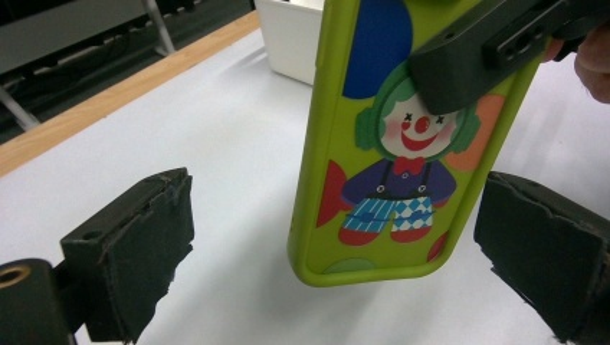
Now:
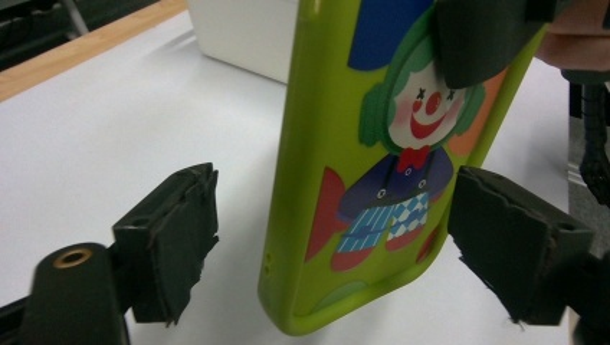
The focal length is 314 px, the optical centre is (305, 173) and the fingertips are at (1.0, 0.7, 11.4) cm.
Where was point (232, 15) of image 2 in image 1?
[301, 35]
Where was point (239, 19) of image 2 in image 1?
[307, 39]
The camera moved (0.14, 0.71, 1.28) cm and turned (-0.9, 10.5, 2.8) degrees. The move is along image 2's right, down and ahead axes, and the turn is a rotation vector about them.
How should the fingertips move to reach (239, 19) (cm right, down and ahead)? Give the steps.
In image 1: (307, 39)
Lens distortion: small
With the camera's turn undone = (307, 39) rotated by (0.9, -10.5, -2.8) degrees = (242, 32)
Shift in y = 32 - 19 = 13 px
Pixels from centre = 32 - 173 = -141 px
Depth = (focal length * move down - pixels from centre * move ahead) / shift = (314 * 0.71 - (-141) * 1.28) / 13 = (222.94 - (-180.48)) / 13 = 403.42 / 13 = 31.0 cm
Right of the camera = (x - centre x) * depth / focal length = (239 - 305) * 31.0 / 314 = -6.5 cm
Down from the camera = (y - centre y) * depth / focal length = (19 - 173) * 31.0 / 314 = -15.2 cm
Offset = (right, down, depth) - fingertips = (-6.5, -15.2, 31.0) - (1.0, 0.7, 11.4) = (-7.5, -15.9, 19.6) cm
Would closing now pinch that exact spot? no
